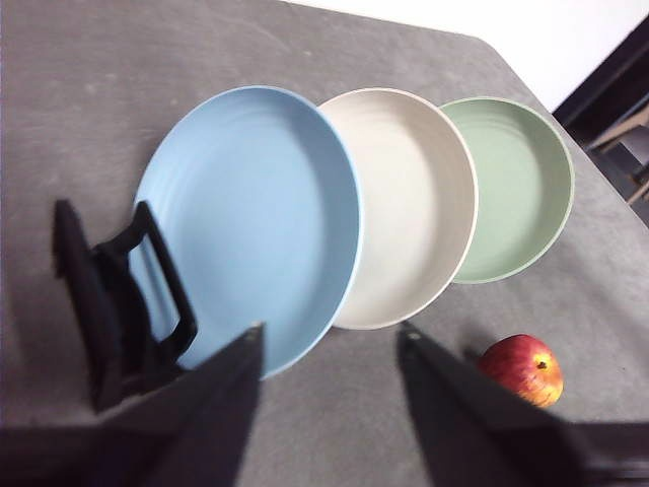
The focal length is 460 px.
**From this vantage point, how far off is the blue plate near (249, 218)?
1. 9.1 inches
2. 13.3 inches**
2. 13.3 inches

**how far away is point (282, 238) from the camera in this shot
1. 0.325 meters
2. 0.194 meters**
1. 0.325 meters

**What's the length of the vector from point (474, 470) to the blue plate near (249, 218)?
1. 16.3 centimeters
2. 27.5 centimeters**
2. 27.5 centimeters

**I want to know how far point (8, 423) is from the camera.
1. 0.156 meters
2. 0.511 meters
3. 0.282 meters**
3. 0.282 meters

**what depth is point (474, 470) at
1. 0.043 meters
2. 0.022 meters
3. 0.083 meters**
3. 0.083 meters

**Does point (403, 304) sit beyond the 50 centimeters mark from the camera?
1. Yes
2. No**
2. No

